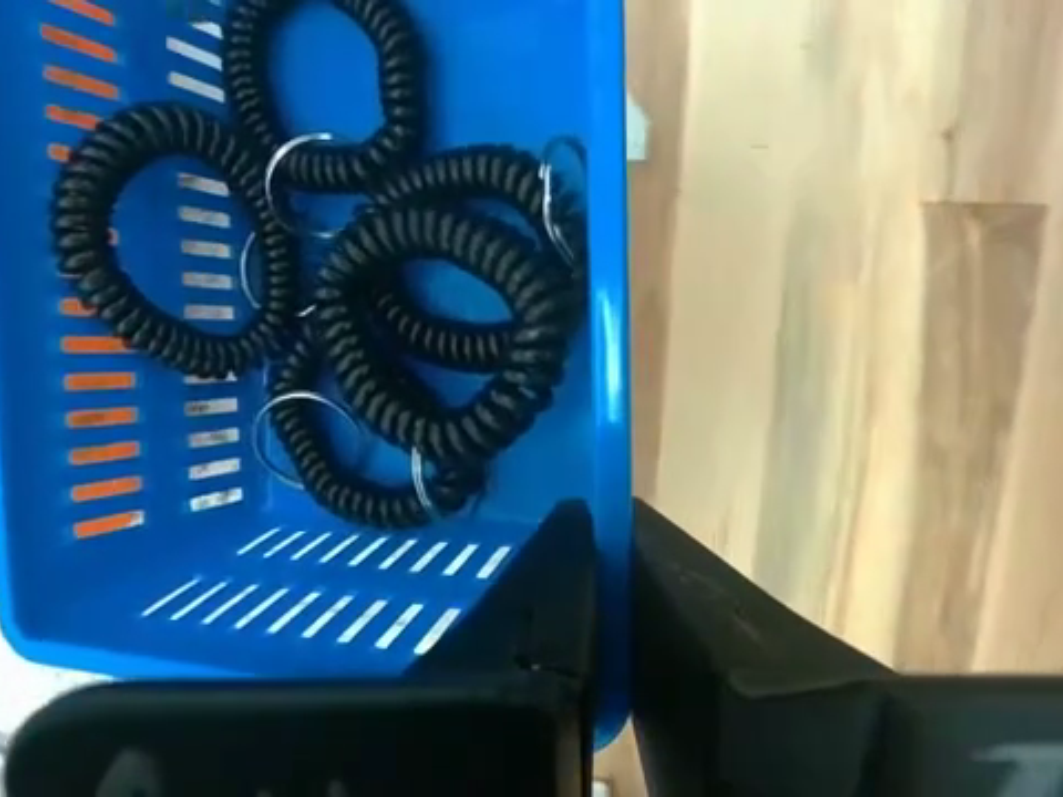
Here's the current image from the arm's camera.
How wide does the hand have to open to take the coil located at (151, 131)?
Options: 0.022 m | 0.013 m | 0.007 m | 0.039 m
0.039 m
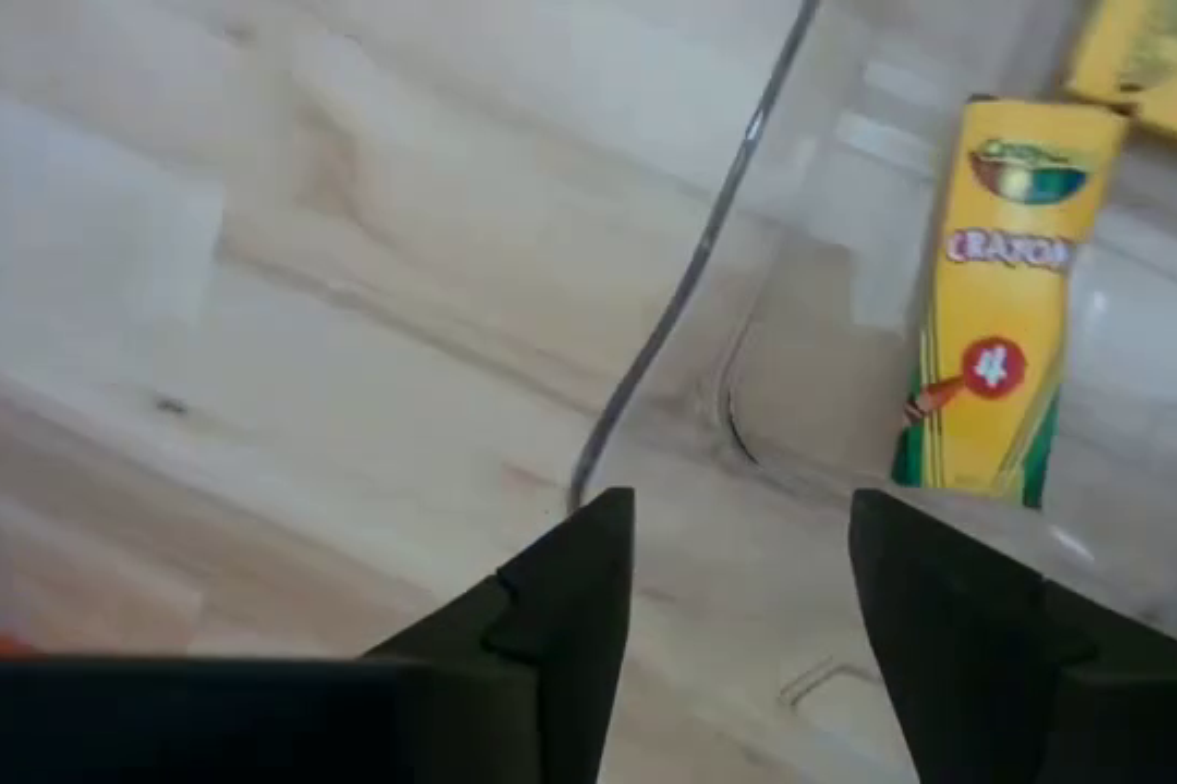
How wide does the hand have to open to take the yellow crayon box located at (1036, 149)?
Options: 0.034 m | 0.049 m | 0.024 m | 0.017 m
0.034 m
